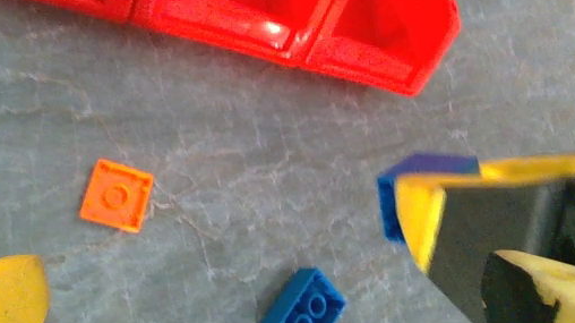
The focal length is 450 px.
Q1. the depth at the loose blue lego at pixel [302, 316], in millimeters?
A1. approx. 267mm

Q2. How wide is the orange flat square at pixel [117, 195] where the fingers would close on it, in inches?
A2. approx. 1.4in

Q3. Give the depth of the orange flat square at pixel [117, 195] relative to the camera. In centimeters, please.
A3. approx. 24.5cm

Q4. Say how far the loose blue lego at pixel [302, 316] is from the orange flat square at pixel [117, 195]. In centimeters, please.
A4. approx. 13.2cm

